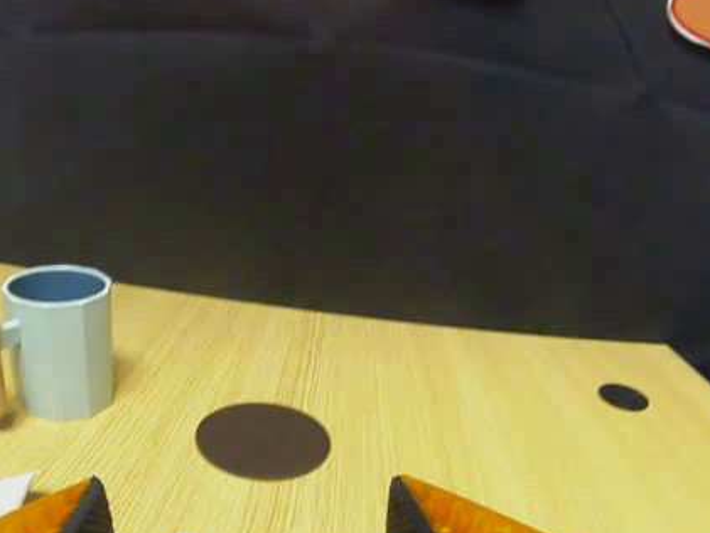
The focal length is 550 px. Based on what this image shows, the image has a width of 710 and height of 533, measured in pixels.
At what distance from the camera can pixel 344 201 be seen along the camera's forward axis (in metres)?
0.536

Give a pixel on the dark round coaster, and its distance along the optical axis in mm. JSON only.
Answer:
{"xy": [262, 441], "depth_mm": 335}

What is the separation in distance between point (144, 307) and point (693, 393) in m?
0.580

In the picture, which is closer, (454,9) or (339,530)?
(339,530)

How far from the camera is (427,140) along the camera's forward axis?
50.0cm

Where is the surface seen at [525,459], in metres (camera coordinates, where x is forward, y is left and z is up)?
(0.349, -0.126, -0.152)

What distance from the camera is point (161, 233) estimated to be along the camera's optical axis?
0.565 metres

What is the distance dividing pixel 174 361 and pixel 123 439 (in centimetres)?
11.9

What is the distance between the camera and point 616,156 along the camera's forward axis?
1.605 ft

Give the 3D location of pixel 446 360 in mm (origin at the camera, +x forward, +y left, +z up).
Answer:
(492, -87, -97)

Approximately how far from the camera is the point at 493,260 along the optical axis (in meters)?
0.556

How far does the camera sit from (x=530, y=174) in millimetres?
508

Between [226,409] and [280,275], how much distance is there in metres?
0.238

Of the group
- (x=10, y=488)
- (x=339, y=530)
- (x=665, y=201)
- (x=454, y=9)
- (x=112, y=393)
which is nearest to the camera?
(x=10, y=488)

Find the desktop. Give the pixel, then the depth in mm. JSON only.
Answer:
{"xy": [511, 446], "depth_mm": 366}

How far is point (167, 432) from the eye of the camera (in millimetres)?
324

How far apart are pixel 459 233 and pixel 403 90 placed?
6.70 inches

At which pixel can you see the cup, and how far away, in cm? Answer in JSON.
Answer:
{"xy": [59, 338], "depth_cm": 29.4}

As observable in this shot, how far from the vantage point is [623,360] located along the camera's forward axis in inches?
20.96

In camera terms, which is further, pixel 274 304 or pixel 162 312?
pixel 274 304
